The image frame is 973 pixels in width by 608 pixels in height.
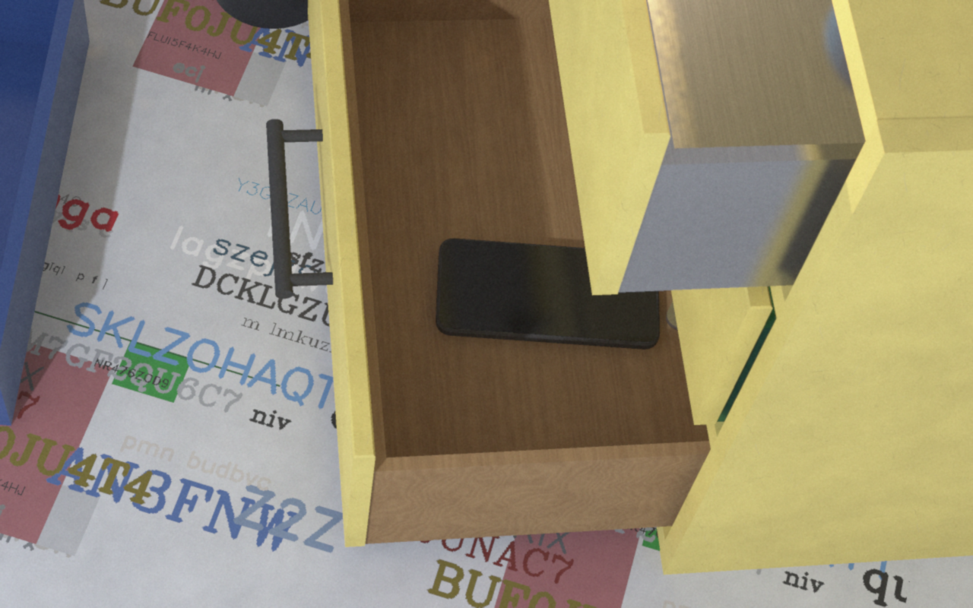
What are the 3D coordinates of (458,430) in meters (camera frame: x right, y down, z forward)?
(-0.017, 0.080, 1.152)

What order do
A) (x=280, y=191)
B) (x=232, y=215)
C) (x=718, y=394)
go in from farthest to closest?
(x=232, y=215) → (x=280, y=191) → (x=718, y=394)

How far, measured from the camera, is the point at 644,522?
1128 mm

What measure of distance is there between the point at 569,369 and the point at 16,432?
1.151ft

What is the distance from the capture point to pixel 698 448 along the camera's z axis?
104.4cm

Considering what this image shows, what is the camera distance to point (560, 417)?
3.817ft

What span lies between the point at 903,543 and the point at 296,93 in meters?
0.514

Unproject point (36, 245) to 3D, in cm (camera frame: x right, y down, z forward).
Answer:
(-28.7, -3.7, 116.5)

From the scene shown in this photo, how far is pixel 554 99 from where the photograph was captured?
1.283 metres

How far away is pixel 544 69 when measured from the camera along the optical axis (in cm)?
129.4

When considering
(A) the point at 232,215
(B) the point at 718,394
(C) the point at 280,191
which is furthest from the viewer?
(A) the point at 232,215

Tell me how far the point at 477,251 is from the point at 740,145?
0.332m

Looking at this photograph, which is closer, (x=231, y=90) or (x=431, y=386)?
(x=431, y=386)

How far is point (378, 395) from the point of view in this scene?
104.0 centimetres

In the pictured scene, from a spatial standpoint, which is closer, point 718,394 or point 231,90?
point 718,394

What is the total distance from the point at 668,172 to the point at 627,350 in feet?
1.405

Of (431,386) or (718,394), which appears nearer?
(718,394)

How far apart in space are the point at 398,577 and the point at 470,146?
310 millimetres

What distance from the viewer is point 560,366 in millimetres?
1181

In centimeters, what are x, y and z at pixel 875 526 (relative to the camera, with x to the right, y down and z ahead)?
(23.4, 13.4, 110.1)

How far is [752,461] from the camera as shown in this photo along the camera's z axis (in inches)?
39.08

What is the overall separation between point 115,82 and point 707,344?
51.7cm

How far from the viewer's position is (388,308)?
46.80 inches
